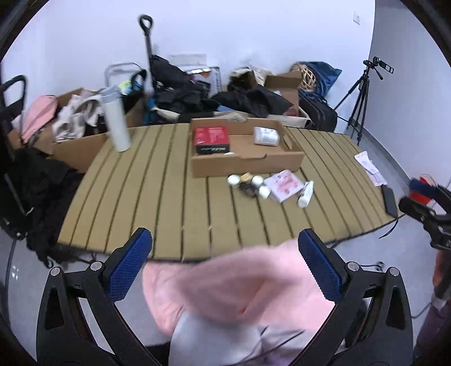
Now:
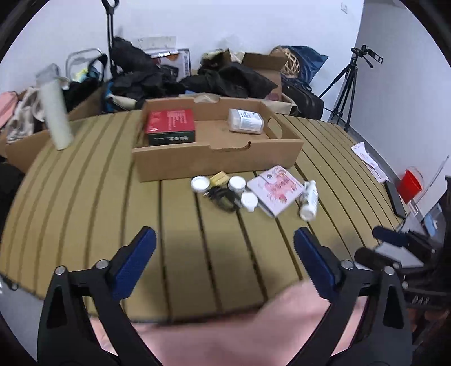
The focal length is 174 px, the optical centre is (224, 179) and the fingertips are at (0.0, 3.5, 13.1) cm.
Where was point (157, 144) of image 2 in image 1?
[204, 153]
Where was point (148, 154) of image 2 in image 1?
[201, 160]
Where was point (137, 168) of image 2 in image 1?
[190, 168]
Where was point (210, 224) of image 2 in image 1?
[239, 205]
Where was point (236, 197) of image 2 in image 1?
[256, 189]
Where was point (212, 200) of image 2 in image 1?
[241, 190]
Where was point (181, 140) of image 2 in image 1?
[220, 150]
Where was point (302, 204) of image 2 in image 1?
[300, 196]
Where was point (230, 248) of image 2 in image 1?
[251, 221]
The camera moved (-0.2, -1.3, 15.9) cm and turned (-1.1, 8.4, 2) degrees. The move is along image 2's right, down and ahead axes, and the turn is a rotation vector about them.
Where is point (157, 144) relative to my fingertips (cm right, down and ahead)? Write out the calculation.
Match in image 1: (204, 153)
Lens distortion: too large to triangulate
Depth by eye ≈ 33.6 cm
Right of the camera ≈ -13.8 cm
Down from the camera ≈ -7.1 cm
Offset = (right, down, depth) - fingertips = (-13.8, -7.1, 33.6) - (0.0, 3.5, 13.1) = (-13.8, -10.6, 20.5) cm
Between the fingers? no
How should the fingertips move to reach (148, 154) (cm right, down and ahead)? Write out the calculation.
Match in image 1: (201, 160)
Lens distortion: too large to triangulate
Depth by eye ≈ 23.9 cm
Right of the camera ≈ -11.2 cm
Down from the camera ≈ -3.7 cm
Offset = (right, down, depth) - fingertips = (-11.2, -3.7, 23.9) - (0.0, 3.5, 13.1) = (-11.2, -7.2, 10.8) cm
Between the fingers? no
